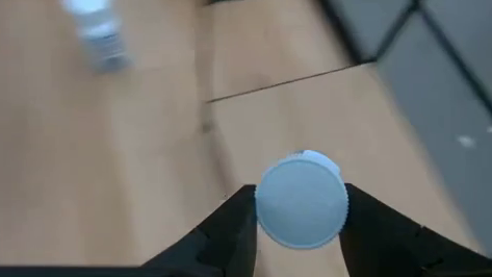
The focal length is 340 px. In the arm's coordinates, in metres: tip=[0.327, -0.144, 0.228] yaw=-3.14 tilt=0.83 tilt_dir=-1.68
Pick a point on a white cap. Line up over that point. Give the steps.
White cap: pixel (302, 200)
Going straight down, the gripper lands at: (295, 196)
Error right in the image ≈ -0.001 m
Error up in the image ≈ -0.006 m
Image right, in the arm's axes = (cos(yaw), sin(yaw)) = (cos(-3.14), sin(-3.14)) = (-1.000, -0.002)
Image up, in the arm's axes = (-sin(yaw), cos(yaw)) = (0.002, -1.000)
Move = error right * image right + error up * image up = -0.001 * (-1.000, -0.002) + (-0.006) * (0.002, -1.000) = (0.001, 0.006) m
Goal = tip + move = (0.327, -0.144) + (0.001, 0.006) = (0.328, -0.138) m
Length of the move = sqrt(0.001^2 + 0.006^2) = 0.006 m
Lined up before the move (within 0.02 m)? 0.006 < 0.02, so yes
